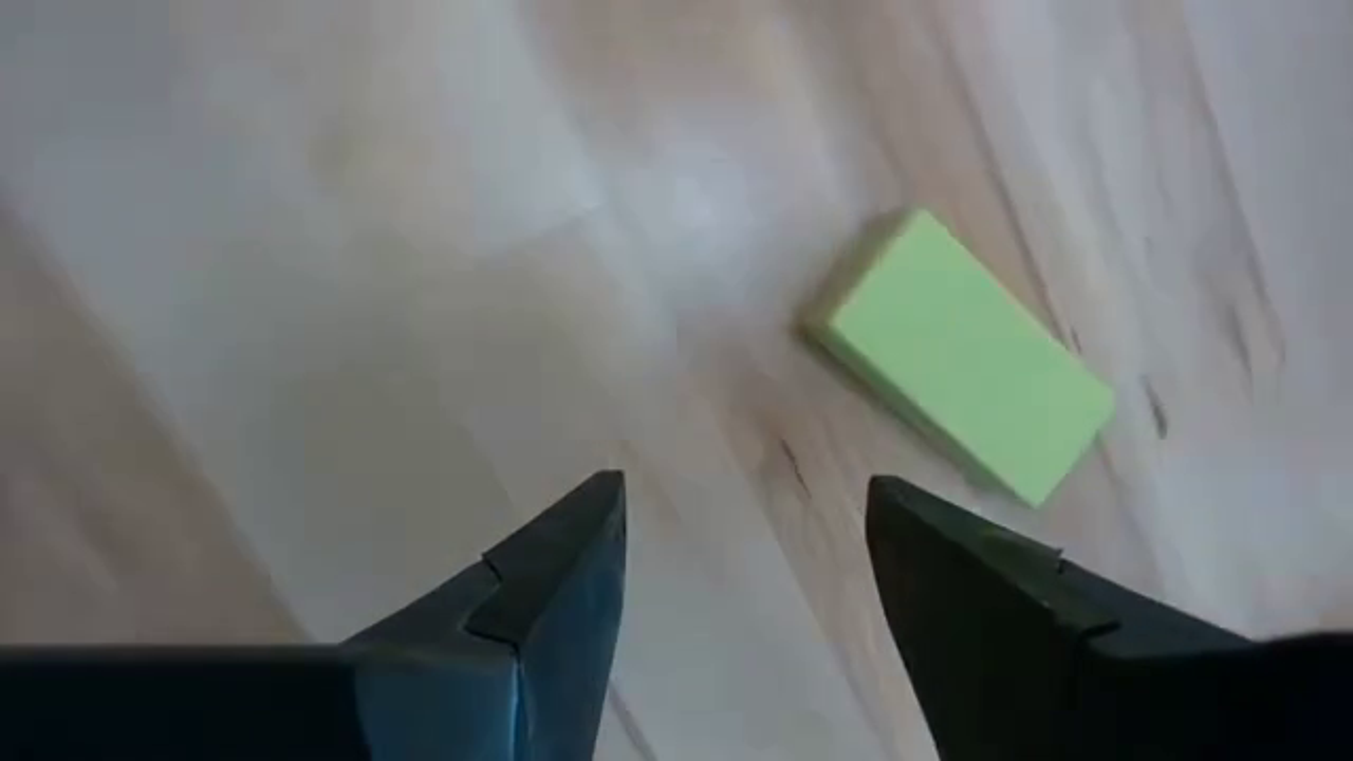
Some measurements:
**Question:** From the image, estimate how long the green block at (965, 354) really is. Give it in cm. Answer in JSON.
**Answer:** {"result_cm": 6.7}

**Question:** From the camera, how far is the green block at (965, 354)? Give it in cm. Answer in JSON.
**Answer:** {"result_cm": 13.6}

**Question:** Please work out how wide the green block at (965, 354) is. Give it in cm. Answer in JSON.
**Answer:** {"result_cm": 3.3}

